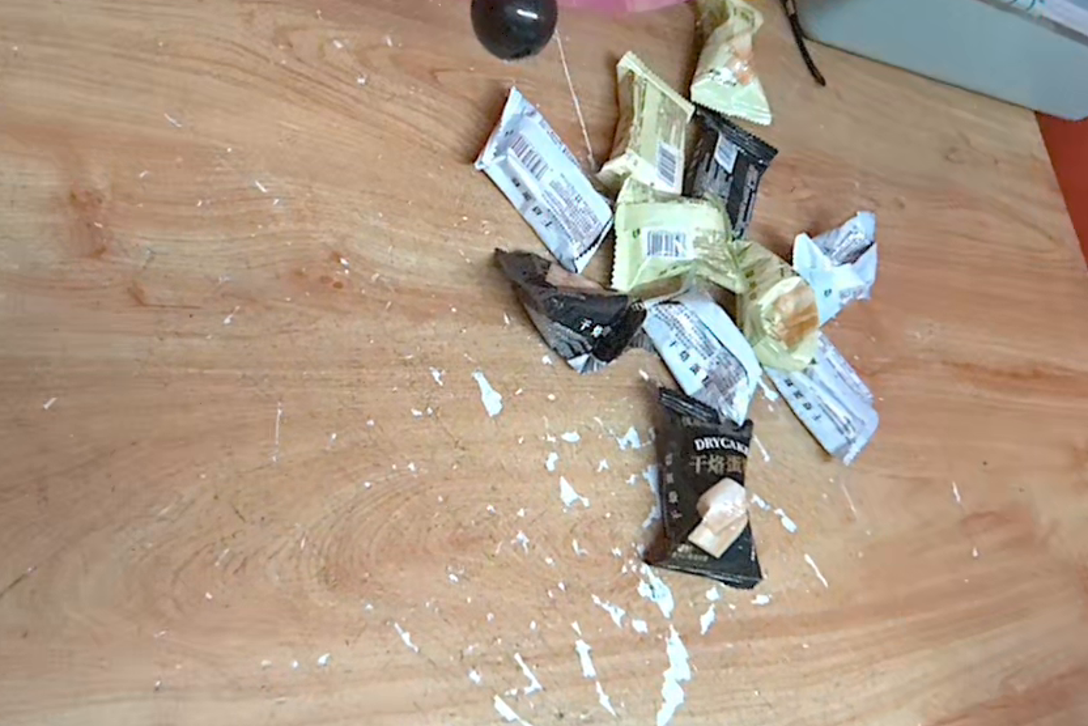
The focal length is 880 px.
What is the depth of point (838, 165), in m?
0.575
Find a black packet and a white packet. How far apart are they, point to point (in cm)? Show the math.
Black packet: pixel (701, 438), depth ≈ 39.4 cm
White packet: pixel (527, 161), depth ≈ 40.2 cm
Offset in the image plane ≈ 14.1 cm
Depth offset = 40.2 − 39.4 = 0.8 cm
Distance = √(offset in the image plane² + depth offset²) = √(14.1² + 0.8²) = 14.1 cm
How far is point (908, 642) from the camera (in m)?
0.461
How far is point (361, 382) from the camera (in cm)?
33.6
